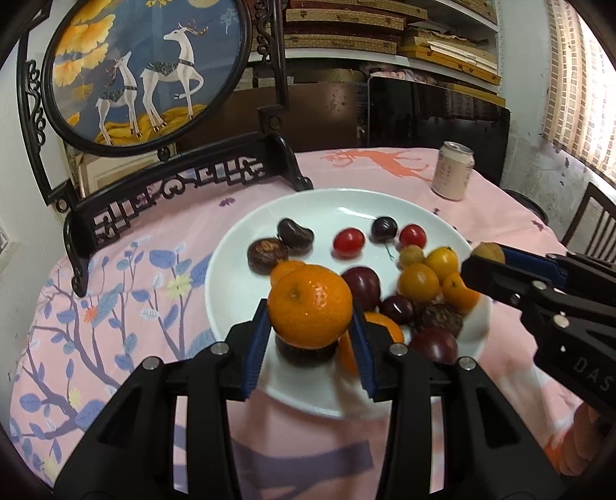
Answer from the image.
the spot at pixel (x=208, y=325) observed depth (metres) = 0.182
dist the spot at pixel (x=451, y=97) to the spot at pixel (x=350, y=146) (metres) = 0.589
viewer distance to the spot at pixel (x=350, y=146) (metres) = 1.028
viewer distance to the spot at pixel (x=378, y=126) (metres) = 0.923
farther object (the spot at pixel (x=494, y=157) | the spot at pixel (x=451, y=97)) = spot at pixel (x=494, y=157)
